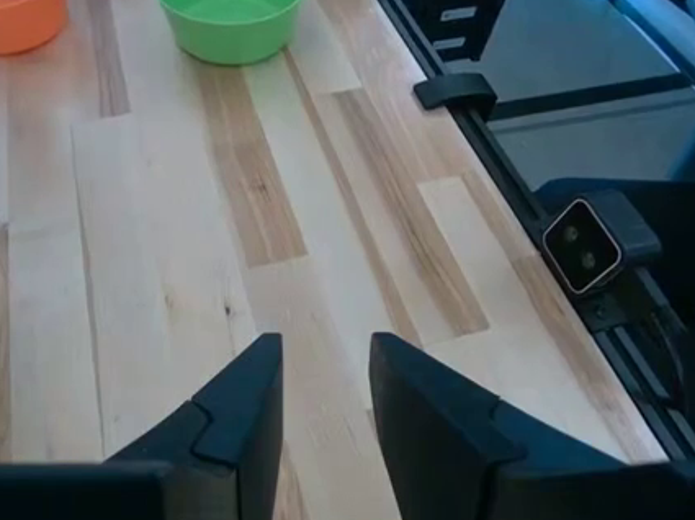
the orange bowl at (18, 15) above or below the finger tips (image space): above
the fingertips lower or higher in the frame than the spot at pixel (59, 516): higher
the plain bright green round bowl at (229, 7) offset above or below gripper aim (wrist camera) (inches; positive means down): -4.4
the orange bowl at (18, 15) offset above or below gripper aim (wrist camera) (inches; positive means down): -3.9
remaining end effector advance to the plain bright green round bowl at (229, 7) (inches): 15.9
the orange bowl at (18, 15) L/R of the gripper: left
